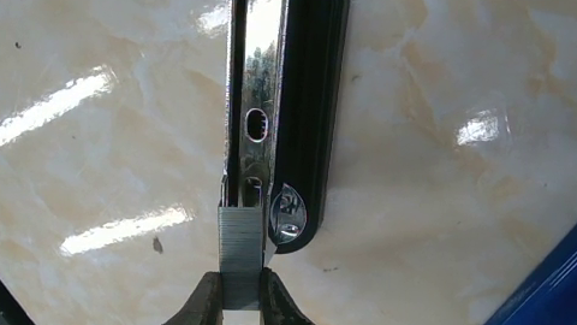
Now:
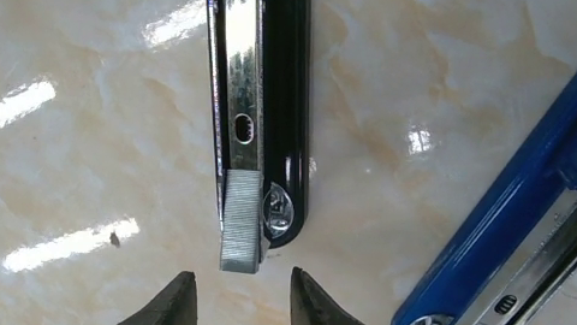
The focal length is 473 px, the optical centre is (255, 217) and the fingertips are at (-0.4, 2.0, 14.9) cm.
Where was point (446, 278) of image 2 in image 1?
[538, 304]
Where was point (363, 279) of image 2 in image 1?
[431, 298]
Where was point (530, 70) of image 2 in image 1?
out of view
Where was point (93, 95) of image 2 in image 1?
[133, 91]
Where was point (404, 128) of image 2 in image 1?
[492, 127]
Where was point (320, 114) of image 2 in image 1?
[385, 112]
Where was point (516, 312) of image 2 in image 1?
out of view
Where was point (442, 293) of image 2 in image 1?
[532, 320]
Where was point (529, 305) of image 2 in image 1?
out of view
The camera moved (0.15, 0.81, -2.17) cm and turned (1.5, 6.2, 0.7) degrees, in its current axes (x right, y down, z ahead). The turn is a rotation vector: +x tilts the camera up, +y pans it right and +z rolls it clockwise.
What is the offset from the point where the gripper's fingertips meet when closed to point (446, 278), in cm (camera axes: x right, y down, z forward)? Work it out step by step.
In image 1: (538, 304)
Lens distortion: small
With the camera's turn undone = (538, 304) rotated by (-1.5, -6.2, -0.7) degrees = (475, 309)
Disparity in y = 309 − 278 = 31 px
Pixels from centre = 309 − 217 = 92 px
Depth = (focal length × move down − pixels from centre × move ahead) ÷ disparity = (473 × 0.81 − 92 × (-2.17)) ÷ 31 = (383.13 − (-199.64)) ÷ 31 = 582.77 ÷ 31 = 18.8 cm
Right of the camera = (x − centre x) × depth ÷ focal length = (446 − 255) × 18.8 ÷ 473 = 7.6 cm
Down from the camera = (y − centre y) × depth ÷ focal length = (278 − 217) × 18.8 ÷ 473 = 2.4 cm
Offset = (right, down, depth) − fingertips = (7.6, 2.4, 18.8) − (-0.4, 2.0, 14.9) = (8.0, 0.4, 3.9) cm
Would closing now pinch that exact spot? no
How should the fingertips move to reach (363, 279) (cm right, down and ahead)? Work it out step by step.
In image 1: (431, 298)
Lens distortion: small
With the camera's turn undone = (431, 298) rotated by (-1.5, -6.2, -0.7) degrees = (376, 306)
Disparity in y = 306 − 279 = 27 px
Pixels from centre = 306 − 217 = 89 px
Depth = (focal length × move down − pixels from centre × move ahead) ÷ disparity = (473 × 0.81 − 89 × (-2.17)) ÷ 27 = (383.13 − (-193.13)) ÷ 27 = 576.26 ÷ 27 = 21.3 cm
Right of the camera = (x − centre x) × depth ÷ focal length = (363 − 255) × 21.3 ÷ 473 = 4.9 cm
Down from the camera = (y − centre y) × depth ÷ focal length = (279 − 217) × 21.3 ÷ 473 = 2.8 cm
Offset = (right, down, depth) − fingertips = (4.9, 2.8, 21.3) − (-0.4, 2.0, 14.9) = (5.3, 0.8, 6.4) cm
Would closing now pinch that exact spot? no
